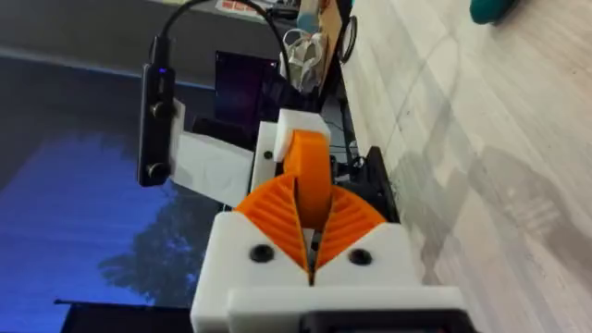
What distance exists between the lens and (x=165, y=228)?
92.83 inches

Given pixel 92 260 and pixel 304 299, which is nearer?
pixel 304 299

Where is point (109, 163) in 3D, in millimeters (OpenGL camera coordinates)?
(-1438, -13, -2553)

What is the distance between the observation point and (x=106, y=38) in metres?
2.897

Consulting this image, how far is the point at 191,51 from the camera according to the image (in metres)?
3.198

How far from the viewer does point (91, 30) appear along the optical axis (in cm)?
284.3

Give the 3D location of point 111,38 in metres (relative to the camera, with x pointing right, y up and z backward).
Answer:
(-1.619, 1.059, -2.901)

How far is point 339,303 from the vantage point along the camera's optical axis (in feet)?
0.290

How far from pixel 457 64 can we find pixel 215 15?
3.073 metres

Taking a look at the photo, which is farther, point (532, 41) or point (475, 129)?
point (475, 129)

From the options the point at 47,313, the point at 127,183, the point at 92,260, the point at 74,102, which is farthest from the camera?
the point at 74,102

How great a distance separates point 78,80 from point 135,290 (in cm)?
198.9

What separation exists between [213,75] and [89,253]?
196.0 cm

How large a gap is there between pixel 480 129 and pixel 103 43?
11.033 feet

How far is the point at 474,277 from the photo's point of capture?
28.4cm

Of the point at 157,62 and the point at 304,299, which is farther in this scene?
the point at 157,62

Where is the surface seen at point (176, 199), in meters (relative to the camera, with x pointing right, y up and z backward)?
(-0.922, -0.282, -2.520)

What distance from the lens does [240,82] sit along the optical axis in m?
2.027

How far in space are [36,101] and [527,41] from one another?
339.3 cm

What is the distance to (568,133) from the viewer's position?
219 millimetres

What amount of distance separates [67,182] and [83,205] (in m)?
0.237

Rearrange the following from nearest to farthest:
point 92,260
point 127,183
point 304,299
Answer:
point 304,299, point 92,260, point 127,183

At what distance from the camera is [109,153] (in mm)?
2605
